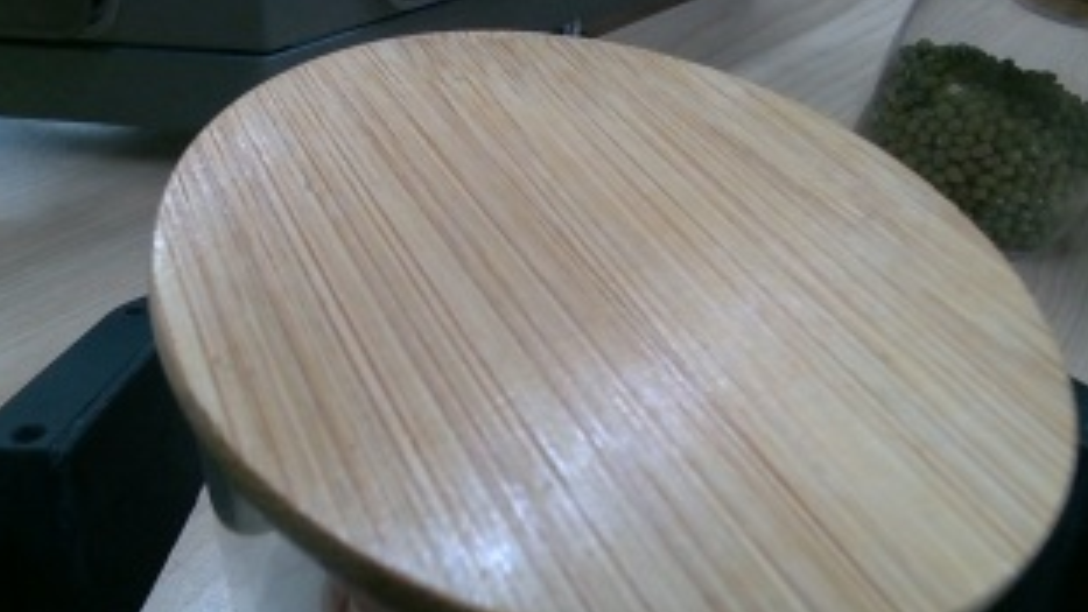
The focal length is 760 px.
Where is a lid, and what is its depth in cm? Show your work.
Position in the image: (610, 333)
Endpoints: (153, 287), (1074, 441)
Span in the image = √((1074 − 153)² + (441 − 287)²) = 934 px
Real span ≈ 6.6 cm
Depth = focal length × real span ÷ span in the image = 760 × 6.6 ÷ 934 = 5.4 cm
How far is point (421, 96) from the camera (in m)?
0.08
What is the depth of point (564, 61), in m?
0.09
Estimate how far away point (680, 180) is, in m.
0.07
